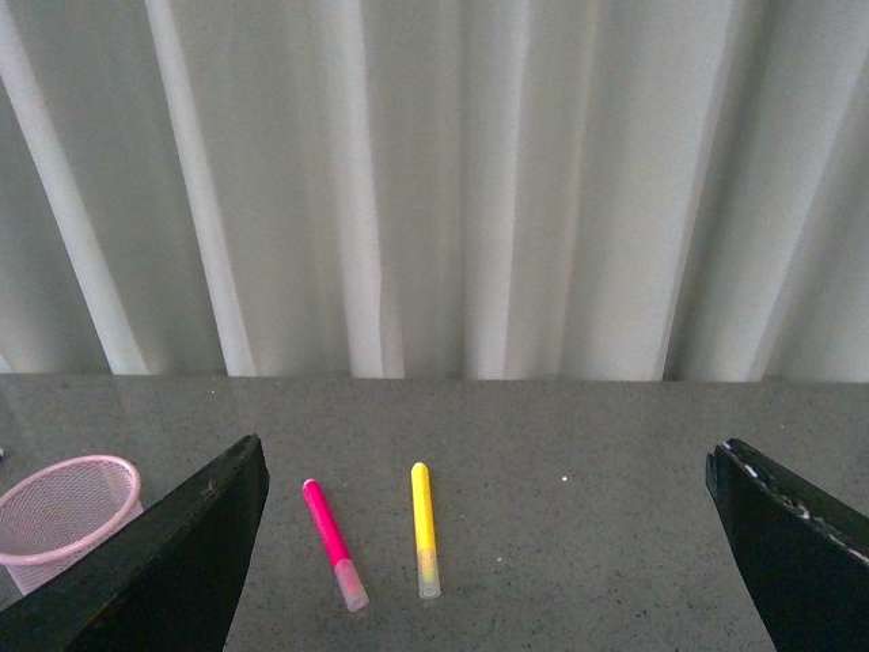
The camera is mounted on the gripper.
would sliding the gripper to the right take it further from the pink pen at (355, 594)? -> Yep
Is the end effector's horizontal position to the right of the yellow marker at (424, 519)? -> Yep
